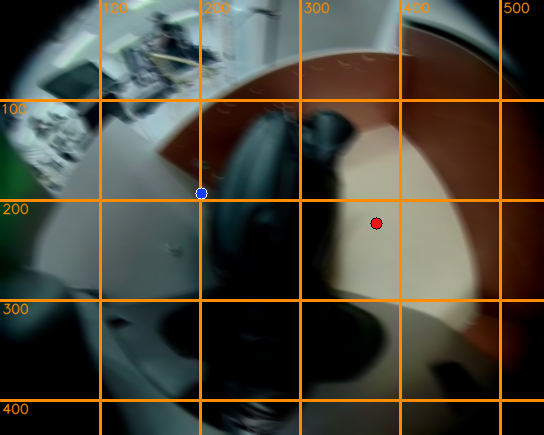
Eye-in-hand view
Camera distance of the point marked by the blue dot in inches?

5.1 inches.

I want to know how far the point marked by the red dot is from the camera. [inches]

3.8 inches.

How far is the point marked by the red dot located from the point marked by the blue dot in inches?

6.9 inches.

